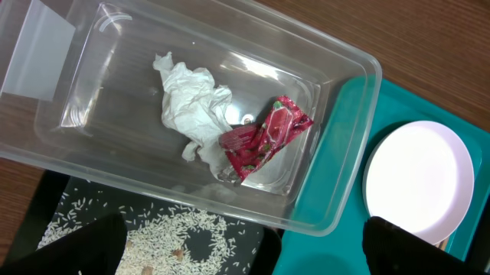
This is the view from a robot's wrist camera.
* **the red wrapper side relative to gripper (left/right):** right
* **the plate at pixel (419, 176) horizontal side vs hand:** right
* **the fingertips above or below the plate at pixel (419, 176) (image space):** below
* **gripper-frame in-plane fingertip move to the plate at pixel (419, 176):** right: 10.4 inches, then down: 5.7 inches
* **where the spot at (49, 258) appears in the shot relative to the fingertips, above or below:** below
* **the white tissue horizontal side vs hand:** left
